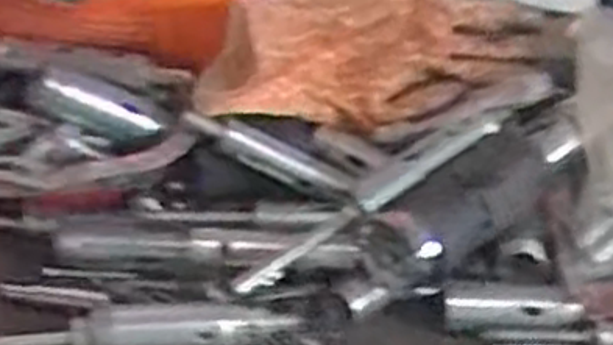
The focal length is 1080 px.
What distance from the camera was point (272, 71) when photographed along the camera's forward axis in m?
0.571

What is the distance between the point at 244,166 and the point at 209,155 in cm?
1.8

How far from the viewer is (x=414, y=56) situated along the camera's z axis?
1.952 ft

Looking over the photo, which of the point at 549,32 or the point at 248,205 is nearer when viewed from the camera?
the point at 248,205

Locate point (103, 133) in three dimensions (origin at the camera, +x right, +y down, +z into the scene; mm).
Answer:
(-103, -20, 569)

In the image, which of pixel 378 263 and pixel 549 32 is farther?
pixel 549 32

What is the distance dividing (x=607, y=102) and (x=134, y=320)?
283 mm

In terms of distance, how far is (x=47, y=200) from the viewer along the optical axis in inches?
22.21

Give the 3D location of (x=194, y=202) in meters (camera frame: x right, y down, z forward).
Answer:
(-0.057, 0.016, 0.571)

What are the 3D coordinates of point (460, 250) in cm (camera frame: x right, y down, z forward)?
(7.7, 3.9, 53.2)

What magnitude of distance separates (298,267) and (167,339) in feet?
0.231

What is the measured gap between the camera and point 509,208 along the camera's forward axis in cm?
55.6

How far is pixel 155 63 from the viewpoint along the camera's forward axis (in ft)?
1.883

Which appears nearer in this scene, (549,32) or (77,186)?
(77,186)

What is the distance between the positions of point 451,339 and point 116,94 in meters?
0.211

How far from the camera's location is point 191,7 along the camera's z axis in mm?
569

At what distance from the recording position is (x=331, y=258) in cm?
53.3

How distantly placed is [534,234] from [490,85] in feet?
0.278

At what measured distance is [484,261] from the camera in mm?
551

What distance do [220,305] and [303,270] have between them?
0.048 meters

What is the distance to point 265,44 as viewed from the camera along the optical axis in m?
0.552
